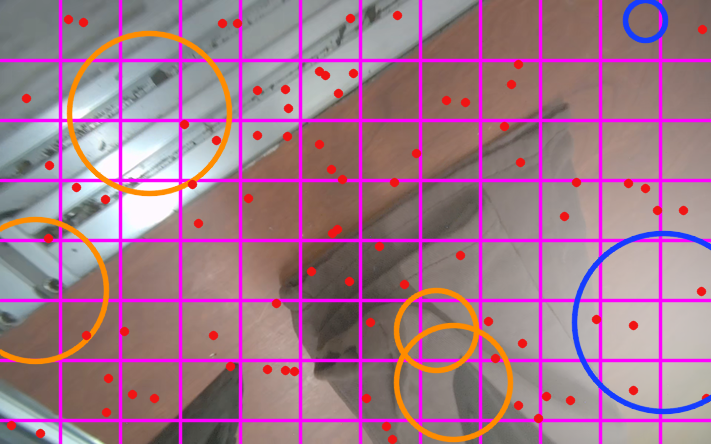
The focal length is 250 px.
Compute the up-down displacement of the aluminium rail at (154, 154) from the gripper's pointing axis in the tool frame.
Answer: Just 0.063 m up.
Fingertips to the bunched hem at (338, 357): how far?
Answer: Approximately 0.062 m.
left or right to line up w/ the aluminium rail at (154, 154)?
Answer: left
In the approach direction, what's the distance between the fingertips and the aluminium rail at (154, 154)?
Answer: The aluminium rail at (154, 154): 0.071 m.
